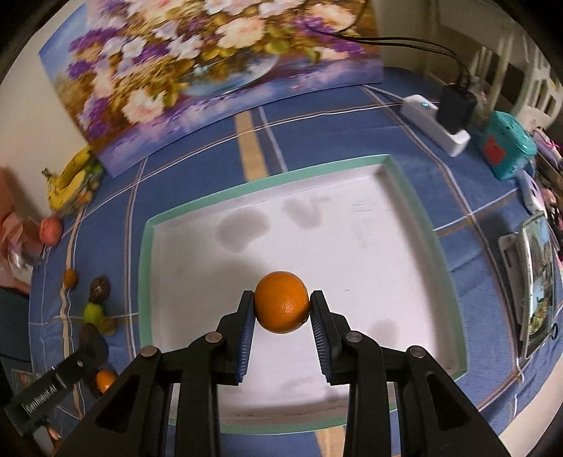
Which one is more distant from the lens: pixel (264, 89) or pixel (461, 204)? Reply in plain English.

Between pixel (461, 204) and pixel (264, 89), the one that lies farther from the camera is pixel (264, 89).

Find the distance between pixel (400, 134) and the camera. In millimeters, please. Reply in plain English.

The depth at pixel (400, 134) is 239 mm.

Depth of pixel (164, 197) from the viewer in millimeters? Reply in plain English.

The distance from the camera to pixel (164, 197) is 267 mm.

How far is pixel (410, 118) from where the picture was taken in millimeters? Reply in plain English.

The z-distance from the camera to pixel (410, 118) is 245 mm.

